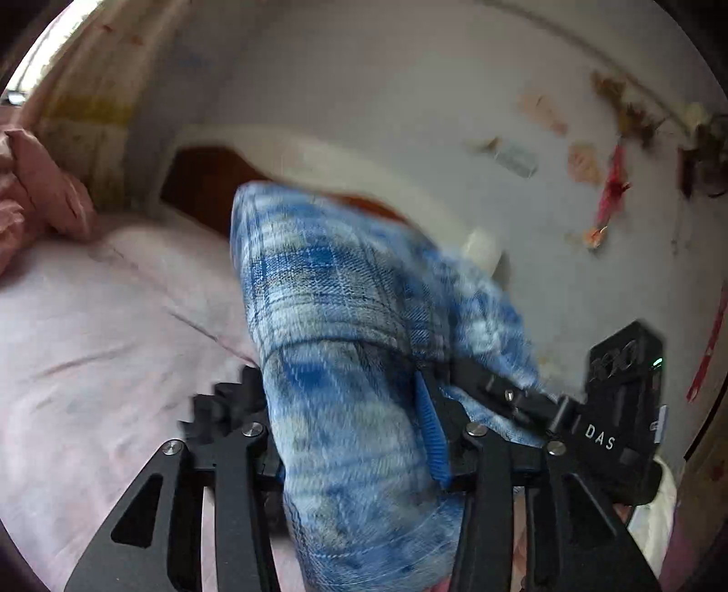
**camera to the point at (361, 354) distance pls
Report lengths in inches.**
4.2 inches.

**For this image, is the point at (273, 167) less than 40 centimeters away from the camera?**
No.

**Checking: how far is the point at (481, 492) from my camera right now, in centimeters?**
5.8 centimeters.

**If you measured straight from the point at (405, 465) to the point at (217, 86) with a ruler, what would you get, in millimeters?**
1521 millimeters.

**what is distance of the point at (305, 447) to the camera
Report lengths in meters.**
0.083 meters.

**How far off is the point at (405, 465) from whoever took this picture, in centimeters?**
9.1 centimeters.

